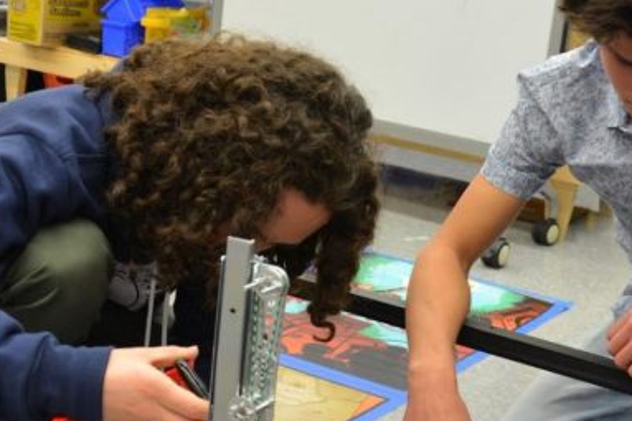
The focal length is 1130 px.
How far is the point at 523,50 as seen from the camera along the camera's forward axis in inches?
111

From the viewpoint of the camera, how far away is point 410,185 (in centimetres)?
344

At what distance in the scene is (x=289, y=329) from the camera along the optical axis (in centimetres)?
190

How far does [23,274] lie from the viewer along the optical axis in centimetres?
116

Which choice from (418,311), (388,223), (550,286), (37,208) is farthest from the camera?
(388,223)

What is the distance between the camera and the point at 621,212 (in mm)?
1433

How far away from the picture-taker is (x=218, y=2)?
11.1 feet

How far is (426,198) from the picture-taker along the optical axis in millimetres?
3313

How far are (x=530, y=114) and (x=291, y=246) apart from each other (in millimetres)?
339

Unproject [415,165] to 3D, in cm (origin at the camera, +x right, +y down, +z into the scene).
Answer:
(27, -12, 314)

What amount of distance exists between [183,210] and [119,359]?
0.22m

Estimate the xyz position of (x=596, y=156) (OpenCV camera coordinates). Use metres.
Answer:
(0.33, -0.06, 1.36)

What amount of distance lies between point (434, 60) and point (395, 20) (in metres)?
0.16

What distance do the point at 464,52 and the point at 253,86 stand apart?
1.85 meters

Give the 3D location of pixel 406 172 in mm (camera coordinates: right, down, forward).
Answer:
(283, -117, 3543)

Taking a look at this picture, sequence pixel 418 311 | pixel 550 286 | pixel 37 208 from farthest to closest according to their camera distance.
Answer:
pixel 550 286, pixel 418 311, pixel 37 208

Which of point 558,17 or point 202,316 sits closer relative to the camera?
point 202,316

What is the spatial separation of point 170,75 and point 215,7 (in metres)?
2.26

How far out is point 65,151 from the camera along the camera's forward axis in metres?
1.14

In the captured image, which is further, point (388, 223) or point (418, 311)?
point (388, 223)

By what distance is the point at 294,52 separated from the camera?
1.24 meters

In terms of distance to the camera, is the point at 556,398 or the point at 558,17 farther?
the point at 558,17

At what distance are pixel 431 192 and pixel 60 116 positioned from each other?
230 cm
